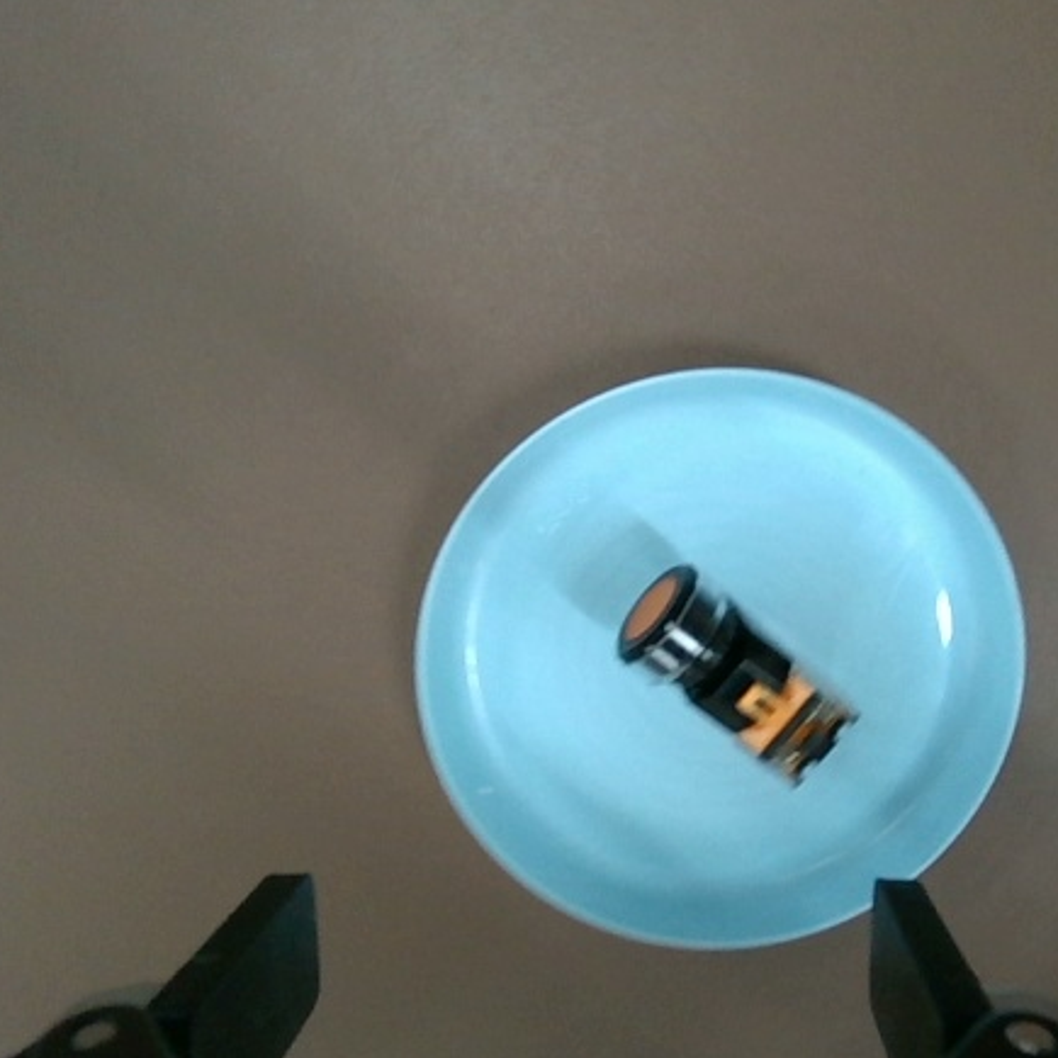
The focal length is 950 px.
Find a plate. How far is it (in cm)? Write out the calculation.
Pixel: (570, 781)
Opposite edges: (470, 827), (969, 488)
Size in the image = sqrt((969 - 470)**2 + (827 - 488)**2) = 603 px
Real size ~ 18.7 cm
Depth = focal length * real size / size in the image = 950 * 18.7 / 603 = 29.5 cm
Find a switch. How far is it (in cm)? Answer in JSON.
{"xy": [733, 674], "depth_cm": 27.3}
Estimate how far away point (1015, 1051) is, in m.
0.10
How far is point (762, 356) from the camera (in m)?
0.29
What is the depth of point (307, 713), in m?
0.31
